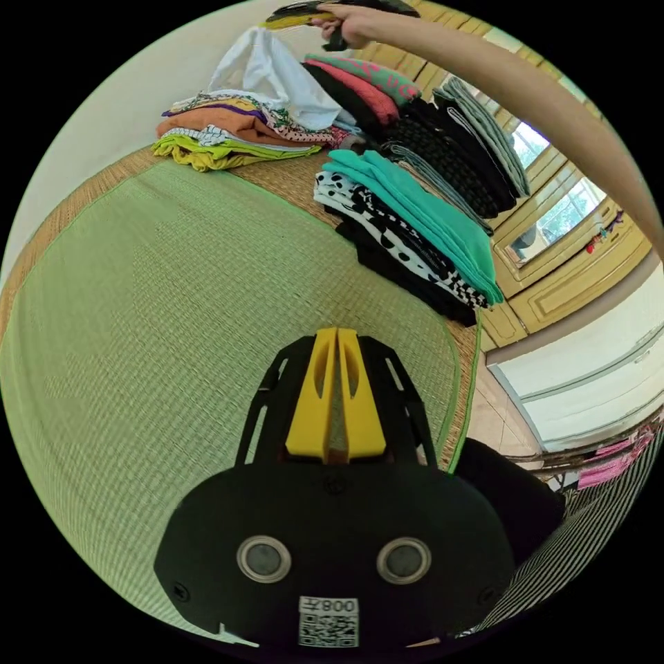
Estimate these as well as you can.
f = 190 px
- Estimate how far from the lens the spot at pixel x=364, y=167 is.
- about 261 mm
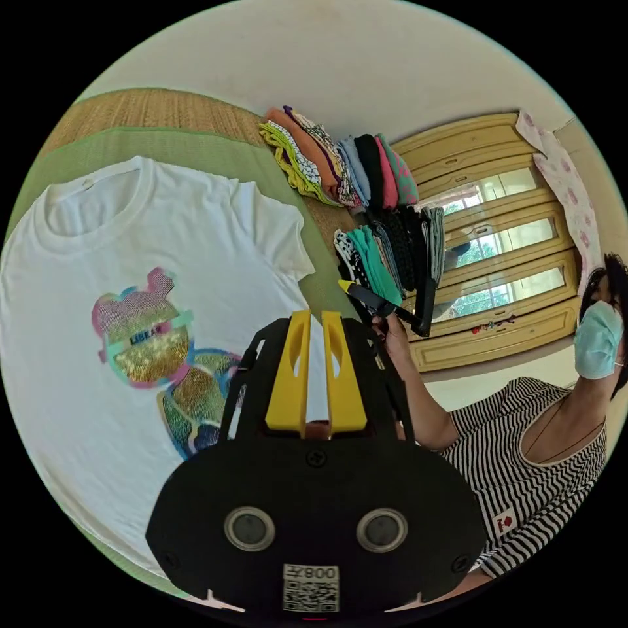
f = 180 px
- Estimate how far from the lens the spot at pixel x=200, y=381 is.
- about 225 mm
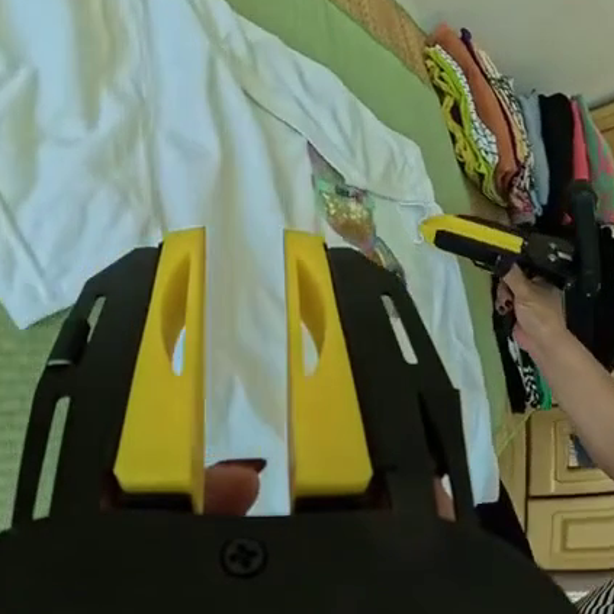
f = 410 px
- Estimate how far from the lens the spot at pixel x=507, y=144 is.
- about 941 mm
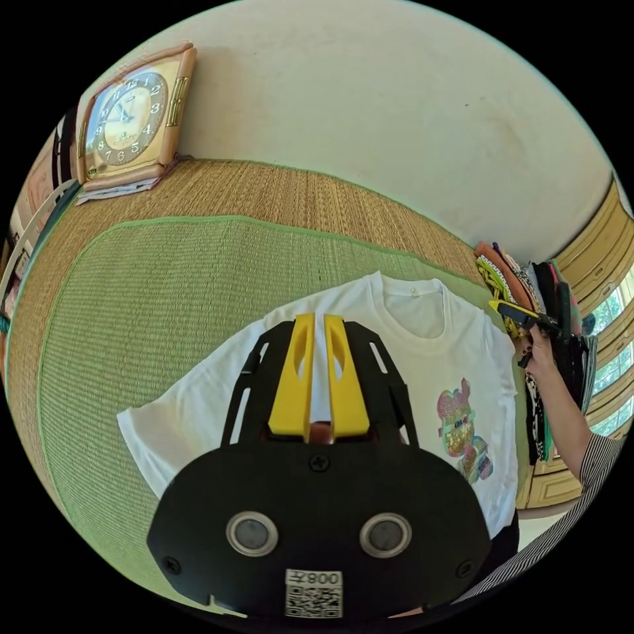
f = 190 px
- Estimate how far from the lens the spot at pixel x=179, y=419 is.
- about 160 mm
